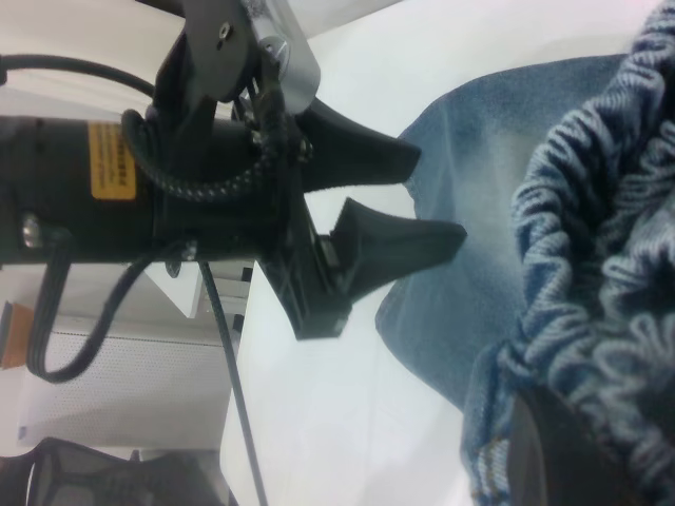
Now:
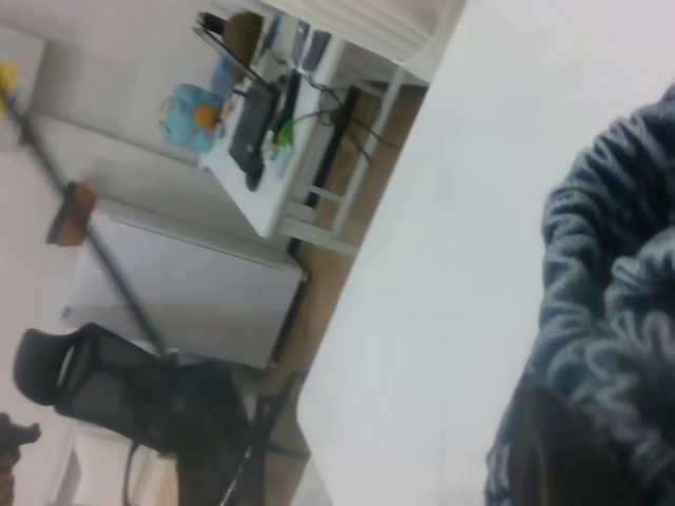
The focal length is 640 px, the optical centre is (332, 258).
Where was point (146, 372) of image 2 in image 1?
[111, 475]
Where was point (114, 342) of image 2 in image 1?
[74, 452]
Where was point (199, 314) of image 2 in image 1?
[156, 406]
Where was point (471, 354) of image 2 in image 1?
[323, 365]
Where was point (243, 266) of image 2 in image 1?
[190, 350]
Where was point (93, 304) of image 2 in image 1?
[47, 418]
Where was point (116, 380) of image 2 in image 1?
[82, 489]
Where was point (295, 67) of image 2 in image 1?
hidden
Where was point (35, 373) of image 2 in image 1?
[0, 500]
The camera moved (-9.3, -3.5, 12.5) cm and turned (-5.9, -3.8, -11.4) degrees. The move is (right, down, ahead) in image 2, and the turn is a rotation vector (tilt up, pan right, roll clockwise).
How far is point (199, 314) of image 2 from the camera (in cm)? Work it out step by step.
Match in image 1: (156, 406)
Lens distortion: small
Corrected for the turn = (156, 406) rotated by (5.9, 3.8, 11.4) degrees = (185, 304)
Disparity in x = 185 - 199 = -14 px
Pixels from centre = 185 - 332 = -147 px
Depth = (focal length * move right - pixels from centre * move ahead) / disparity = (640 * (-9.3) - (-147) * 12.5) / (-14) = (-5952 - (-1837.5)) / (-14) = -4114.5 / (-14) = 293.9 cm
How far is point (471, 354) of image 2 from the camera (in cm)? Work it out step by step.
Match in image 1: (323, 365)
Lens distortion: small
Corrected for the turn = (323, 365) rotated by (5.9, 3.8, 11.4) degrees = (351, 299)
Disparity in x = 351 - 471 = -120 px
Pixels from centre = 351 - 332 = 19 px
Depth = (focal length * move right - pixels from centre * move ahead) / disparity = (640 * (-9.3) - 19 * 12.5) / (-120) = (-5952 - 237.5) / (-120) = -6189.5 / (-120) = 51.6 cm
